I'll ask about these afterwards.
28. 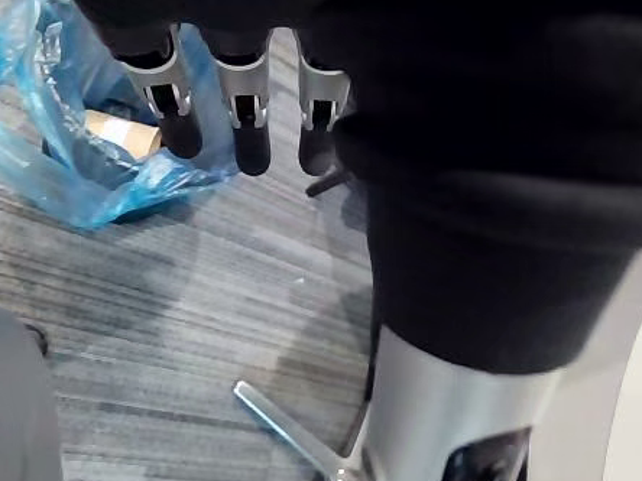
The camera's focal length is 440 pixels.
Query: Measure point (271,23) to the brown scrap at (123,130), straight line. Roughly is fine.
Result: 61 centimetres
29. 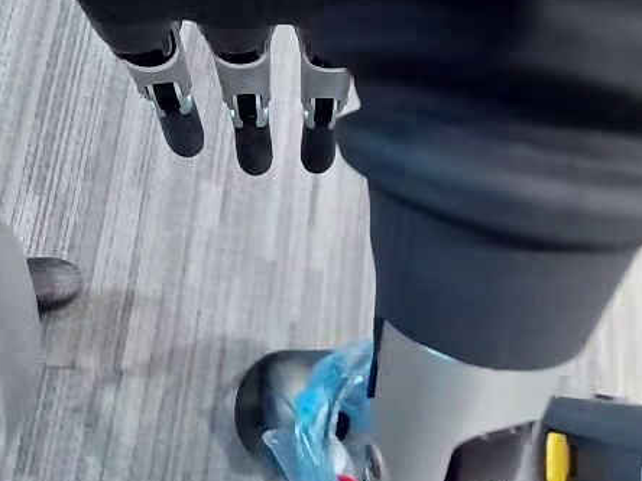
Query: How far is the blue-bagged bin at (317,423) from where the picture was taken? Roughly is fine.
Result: 40 centimetres
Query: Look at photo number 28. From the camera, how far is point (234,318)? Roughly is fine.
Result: 69 centimetres
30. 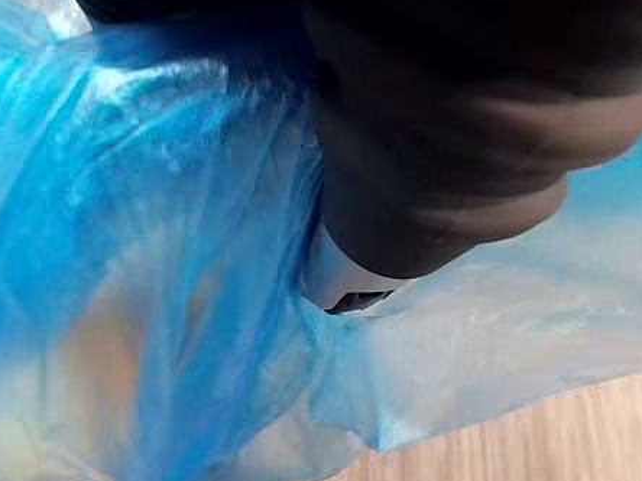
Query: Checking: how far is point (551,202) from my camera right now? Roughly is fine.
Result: 8 centimetres
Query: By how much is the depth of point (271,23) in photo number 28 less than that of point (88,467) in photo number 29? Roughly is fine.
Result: 48 centimetres
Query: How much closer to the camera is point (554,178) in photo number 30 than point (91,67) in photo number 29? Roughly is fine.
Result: 52 centimetres
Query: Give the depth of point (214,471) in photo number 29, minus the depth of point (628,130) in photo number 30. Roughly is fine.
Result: 57 centimetres
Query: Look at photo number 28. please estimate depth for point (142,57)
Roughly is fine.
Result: 12 centimetres
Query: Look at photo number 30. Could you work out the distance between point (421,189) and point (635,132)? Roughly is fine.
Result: 3 centimetres
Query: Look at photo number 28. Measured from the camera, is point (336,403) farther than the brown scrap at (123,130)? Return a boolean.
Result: true
